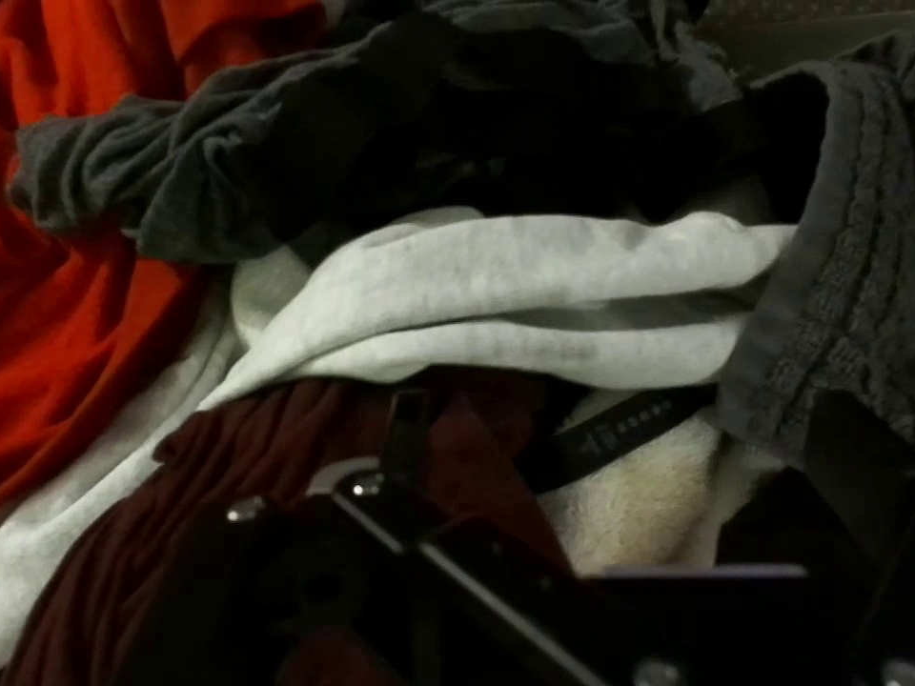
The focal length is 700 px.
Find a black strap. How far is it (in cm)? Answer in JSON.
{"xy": [611, 438], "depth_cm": 23.0}
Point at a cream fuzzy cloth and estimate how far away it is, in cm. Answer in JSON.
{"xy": [637, 505], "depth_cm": 22.4}
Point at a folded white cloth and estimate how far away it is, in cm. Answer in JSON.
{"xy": [541, 267], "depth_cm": 21.3}
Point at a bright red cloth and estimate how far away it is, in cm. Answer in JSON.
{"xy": [17, 333], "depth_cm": 32.1}
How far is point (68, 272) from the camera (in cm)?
32.2
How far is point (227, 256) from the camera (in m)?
0.259
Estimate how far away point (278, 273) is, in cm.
27.6
